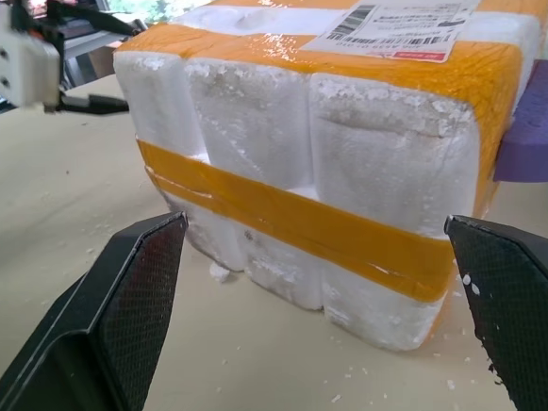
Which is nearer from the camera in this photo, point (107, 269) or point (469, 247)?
point (107, 269)

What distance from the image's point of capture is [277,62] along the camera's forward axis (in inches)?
6.29

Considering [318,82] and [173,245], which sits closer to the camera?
[173,245]

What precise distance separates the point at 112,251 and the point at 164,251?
0.56 inches

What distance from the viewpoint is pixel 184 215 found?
0.334 ft

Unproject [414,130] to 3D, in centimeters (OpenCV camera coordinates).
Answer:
(4.9, -2.6, 13.1)

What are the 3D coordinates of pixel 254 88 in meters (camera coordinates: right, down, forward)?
(-0.009, -0.053, 0.168)

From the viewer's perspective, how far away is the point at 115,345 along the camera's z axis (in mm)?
61

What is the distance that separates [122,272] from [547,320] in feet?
0.249

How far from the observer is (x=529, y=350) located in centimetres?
7.0

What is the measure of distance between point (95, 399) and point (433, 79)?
13.3 cm

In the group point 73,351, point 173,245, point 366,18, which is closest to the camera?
point 73,351

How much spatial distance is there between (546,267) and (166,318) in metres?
0.077

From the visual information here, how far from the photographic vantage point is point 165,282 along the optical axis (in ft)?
0.277

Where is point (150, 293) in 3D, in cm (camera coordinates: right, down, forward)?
(-2.5, 1.8, 7.5)

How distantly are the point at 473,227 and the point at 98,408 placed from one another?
88 mm

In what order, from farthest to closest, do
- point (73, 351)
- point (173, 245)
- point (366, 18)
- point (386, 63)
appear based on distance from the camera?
point (366, 18) > point (386, 63) > point (173, 245) > point (73, 351)

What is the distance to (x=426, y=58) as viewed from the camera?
142mm

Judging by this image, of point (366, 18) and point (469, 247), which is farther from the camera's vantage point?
point (366, 18)

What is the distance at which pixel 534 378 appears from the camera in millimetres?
68

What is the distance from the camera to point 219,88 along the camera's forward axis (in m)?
0.183

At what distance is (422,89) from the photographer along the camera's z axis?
0.126m

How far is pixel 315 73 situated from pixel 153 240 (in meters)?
0.101
